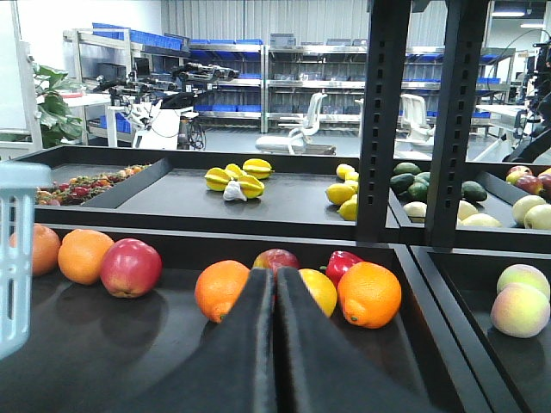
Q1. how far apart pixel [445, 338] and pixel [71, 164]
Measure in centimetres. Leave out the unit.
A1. 150

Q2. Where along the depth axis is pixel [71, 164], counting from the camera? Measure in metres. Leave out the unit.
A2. 1.62

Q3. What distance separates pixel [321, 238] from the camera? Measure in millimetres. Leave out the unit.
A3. 877

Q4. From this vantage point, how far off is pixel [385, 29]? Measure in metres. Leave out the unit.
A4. 0.69

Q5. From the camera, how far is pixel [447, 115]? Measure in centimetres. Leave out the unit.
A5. 71

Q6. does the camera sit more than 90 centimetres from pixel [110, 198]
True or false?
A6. True

